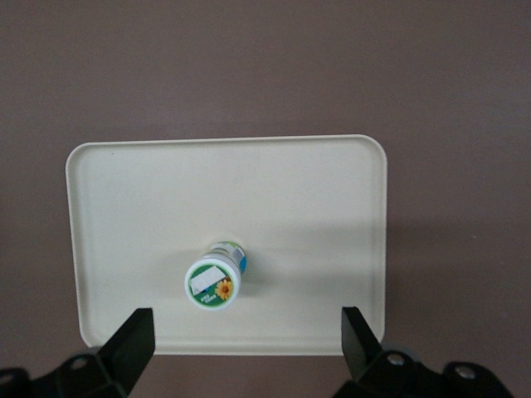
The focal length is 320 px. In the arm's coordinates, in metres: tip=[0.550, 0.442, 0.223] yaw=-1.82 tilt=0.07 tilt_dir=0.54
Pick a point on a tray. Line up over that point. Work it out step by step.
Tray: at (299, 199)
Going straight down, the gripper lands at: (271, 228)
Gap right in the image ~ 0.035 m
Gap up in the image ~ 0.035 m
Image right, in the arm's axes = (cos(yaw), sin(yaw)) = (cos(-1.82), sin(-1.82)) = (-0.247, -0.969)
Image up, in the arm's axes = (-sin(yaw), cos(yaw)) = (0.969, -0.247)
Move = gap right * image right + gap up * image up = 0.035 * (-0.247, -0.969) + 0.035 * (0.969, -0.247) = (0.025, -0.043) m
Target = tip + move = (0.550, 0.442) + (0.025, -0.043) = (0.575, 0.399) m
Distance to move = sqrt(0.025**2 + (-0.043)**2) = 0.050 m
Lined up already (within 0.02 m)? 0.050 >= 0.02, so no
